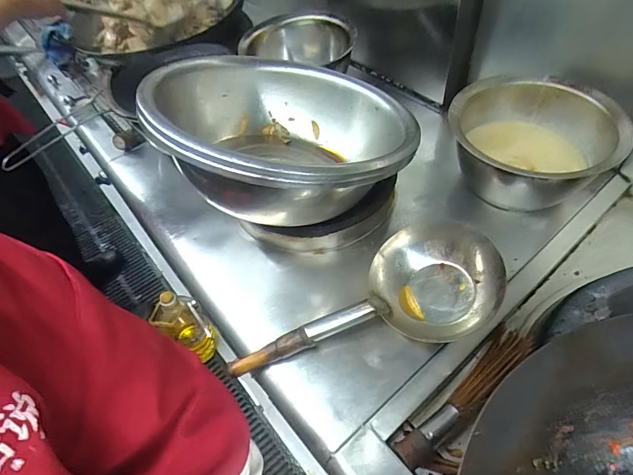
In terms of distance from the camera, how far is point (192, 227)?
82.0 centimetres

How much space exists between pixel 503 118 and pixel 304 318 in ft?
1.983

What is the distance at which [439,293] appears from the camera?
66.9 cm

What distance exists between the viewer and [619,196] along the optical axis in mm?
835

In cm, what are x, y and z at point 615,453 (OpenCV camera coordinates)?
(33.2, 23.9, 44.1)

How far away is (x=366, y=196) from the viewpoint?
69.7cm

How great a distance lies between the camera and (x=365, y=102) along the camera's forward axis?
84.5cm

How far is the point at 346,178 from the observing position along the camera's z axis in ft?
1.754

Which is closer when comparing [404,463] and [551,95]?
[404,463]

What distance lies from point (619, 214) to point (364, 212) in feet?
1.818

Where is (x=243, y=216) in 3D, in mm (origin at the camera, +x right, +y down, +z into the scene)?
(-120, -35, 651)

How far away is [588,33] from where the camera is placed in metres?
0.967

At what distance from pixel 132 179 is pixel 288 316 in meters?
0.584

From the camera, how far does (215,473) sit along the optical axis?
31.1 cm

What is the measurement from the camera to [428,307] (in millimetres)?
663

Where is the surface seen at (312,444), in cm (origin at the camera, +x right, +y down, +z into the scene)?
(-0.6, 29.5, 57.0)

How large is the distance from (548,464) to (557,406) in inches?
2.51

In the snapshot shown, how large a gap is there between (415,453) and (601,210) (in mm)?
630

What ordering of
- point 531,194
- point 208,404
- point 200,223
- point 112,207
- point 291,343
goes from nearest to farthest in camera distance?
1. point 208,404
2. point 291,343
3. point 531,194
4. point 200,223
5. point 112,207

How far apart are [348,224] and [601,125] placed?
1.720ft

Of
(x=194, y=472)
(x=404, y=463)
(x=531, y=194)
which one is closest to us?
(x=194, y=472)

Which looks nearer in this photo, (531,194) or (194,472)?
(194,472)
